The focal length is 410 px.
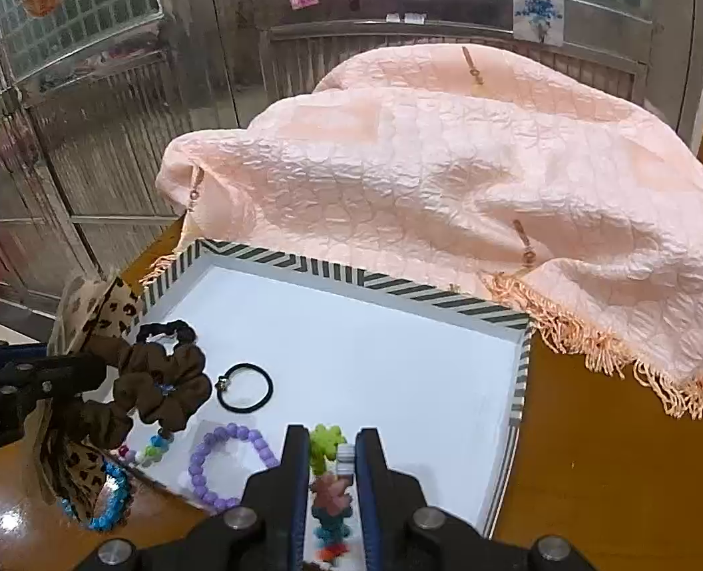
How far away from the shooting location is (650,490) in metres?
0.217

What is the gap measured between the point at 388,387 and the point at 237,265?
0.665 ft

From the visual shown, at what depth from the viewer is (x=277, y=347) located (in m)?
0.336

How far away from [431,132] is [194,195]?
0.844 ft

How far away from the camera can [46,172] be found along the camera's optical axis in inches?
38.89

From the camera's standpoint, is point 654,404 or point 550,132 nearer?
point 654,404

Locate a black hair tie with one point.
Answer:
(246,388)

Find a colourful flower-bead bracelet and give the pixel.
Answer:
[331,478]

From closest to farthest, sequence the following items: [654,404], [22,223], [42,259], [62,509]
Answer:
1. [62,509]
2. [654,404]
3. [22,223]
4. [42,259]

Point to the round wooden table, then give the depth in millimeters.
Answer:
(644, 512), 206 millimeters

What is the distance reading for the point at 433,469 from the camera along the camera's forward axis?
250mm

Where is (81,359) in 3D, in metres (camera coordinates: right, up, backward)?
(-0.126, -0.031, -0.158)

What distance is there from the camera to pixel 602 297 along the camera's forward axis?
335 mm

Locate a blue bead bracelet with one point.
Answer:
(114, 503)

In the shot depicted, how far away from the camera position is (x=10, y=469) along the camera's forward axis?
24.5cm

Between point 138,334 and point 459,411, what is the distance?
278 millimetres

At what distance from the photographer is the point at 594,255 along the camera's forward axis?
0.329 m

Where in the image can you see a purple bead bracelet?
(228,465)

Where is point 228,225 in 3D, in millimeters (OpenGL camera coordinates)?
(-133, 67, -428)

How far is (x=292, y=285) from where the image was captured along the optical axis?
390 millimetres

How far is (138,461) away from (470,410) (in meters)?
0.250
